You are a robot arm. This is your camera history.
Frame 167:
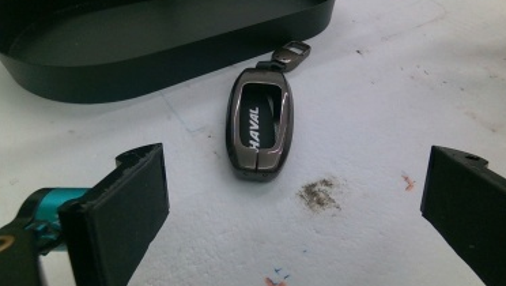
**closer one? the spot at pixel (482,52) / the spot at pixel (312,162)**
The spot at pixel (312,162), by the look of it.

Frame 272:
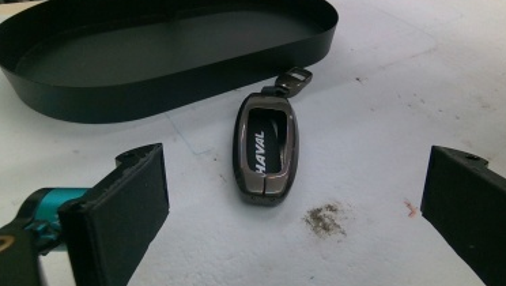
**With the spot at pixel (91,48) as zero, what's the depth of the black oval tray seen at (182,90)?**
Something like -2.1 inches.

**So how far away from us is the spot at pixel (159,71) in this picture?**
The spot at pixel (159,71) sits about 10.0 inches away.

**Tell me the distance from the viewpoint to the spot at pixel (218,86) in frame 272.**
9.1 inches, roughly.

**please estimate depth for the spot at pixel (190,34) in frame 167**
Estimated at 10.4 inches.

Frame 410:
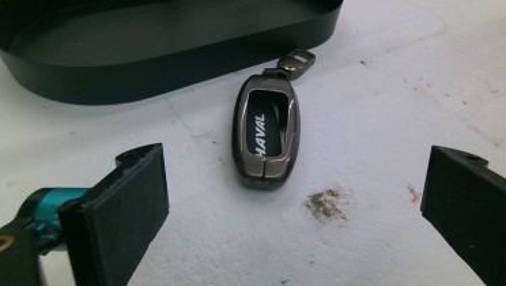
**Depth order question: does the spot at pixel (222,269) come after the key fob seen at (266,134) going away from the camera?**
No.

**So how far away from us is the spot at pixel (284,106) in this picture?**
About 7.5 inches from the camera.

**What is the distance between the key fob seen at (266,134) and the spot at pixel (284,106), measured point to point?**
I get 1.0 inches.

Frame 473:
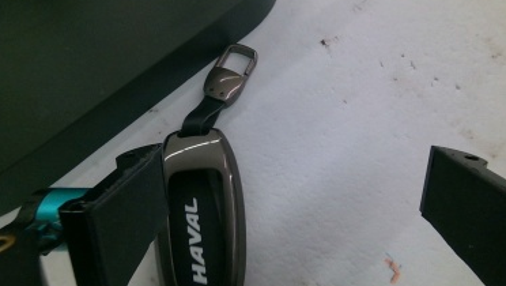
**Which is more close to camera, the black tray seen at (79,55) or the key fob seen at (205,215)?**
Should be the key fob.

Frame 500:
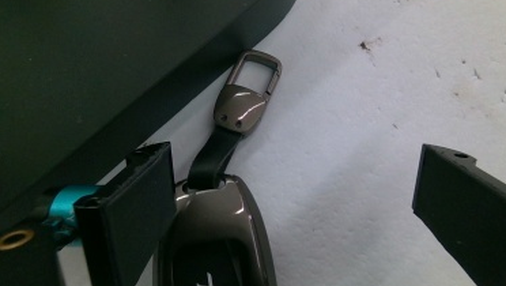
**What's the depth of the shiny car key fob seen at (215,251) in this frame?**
Around 4.1 inches.

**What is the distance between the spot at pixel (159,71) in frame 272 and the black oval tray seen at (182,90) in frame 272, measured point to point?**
2.1 inches

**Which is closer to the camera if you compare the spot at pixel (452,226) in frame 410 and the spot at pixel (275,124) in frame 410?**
The closer one is the spot at pixel (452,226) in frame 410.

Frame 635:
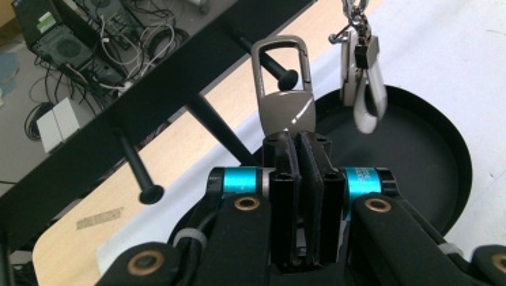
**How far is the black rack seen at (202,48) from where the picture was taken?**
Roughly 5.0 inches from the viewpoint.

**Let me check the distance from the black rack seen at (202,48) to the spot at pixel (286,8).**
It's about 1.7 inches.

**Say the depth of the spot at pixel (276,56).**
Around 14.9 inches.

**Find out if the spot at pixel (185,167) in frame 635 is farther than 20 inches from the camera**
No.

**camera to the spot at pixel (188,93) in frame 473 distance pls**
Approximately 6.9 inches.

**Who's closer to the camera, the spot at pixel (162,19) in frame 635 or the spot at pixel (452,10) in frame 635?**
The spot at pixel (452,10) in frame 635 sits closer.

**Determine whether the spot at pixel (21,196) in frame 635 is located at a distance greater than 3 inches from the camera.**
Yes.

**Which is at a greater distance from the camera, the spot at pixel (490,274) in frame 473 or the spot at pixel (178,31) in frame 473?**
The spot at pixel (178,31) in frame 473 is the farther one.

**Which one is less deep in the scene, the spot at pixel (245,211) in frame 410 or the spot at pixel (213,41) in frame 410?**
Looks like the spot at pixel (245,211) in frame 410.

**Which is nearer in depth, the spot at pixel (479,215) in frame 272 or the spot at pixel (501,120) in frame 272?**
The spot at pixel (479,215) in frame 272 is the nearer one.

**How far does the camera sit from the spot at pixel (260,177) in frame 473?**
6.3 inches.

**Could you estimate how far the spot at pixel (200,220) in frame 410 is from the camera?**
Looks like 6.0 inches.

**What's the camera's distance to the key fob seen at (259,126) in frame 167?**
7.2 inches, roughly.

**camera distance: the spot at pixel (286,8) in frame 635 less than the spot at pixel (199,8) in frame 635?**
Yes.

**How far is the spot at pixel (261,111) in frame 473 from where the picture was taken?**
About 6.8 inches.

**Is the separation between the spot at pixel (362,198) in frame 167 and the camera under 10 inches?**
Yes.

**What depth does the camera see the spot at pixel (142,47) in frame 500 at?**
About 5.7 inches.

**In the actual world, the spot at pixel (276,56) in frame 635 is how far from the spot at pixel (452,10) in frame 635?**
Around 7.9 inches, point to point.

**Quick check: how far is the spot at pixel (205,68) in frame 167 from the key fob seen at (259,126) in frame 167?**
approx 2.9 inches

